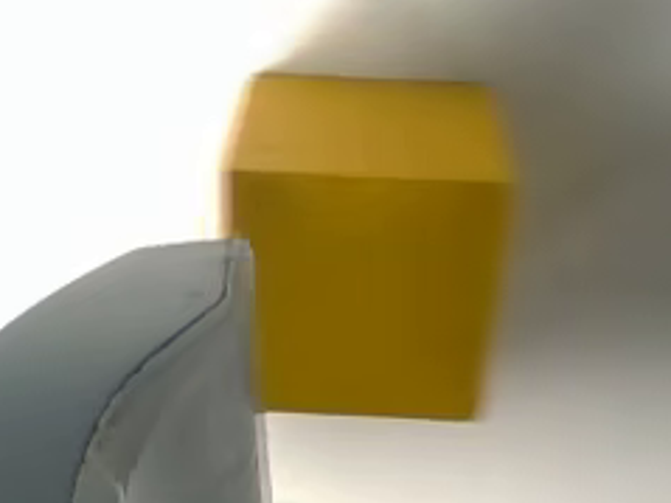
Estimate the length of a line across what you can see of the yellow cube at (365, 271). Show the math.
Physical size ≈ 5.5 cm
Edges: (358, 413), (376, 79)
Apparent size = √((376 - 358)² + (413 - 79)²) = 334 px
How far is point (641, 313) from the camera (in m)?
0.20
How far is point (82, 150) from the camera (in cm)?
19.2
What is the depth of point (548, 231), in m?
0.19
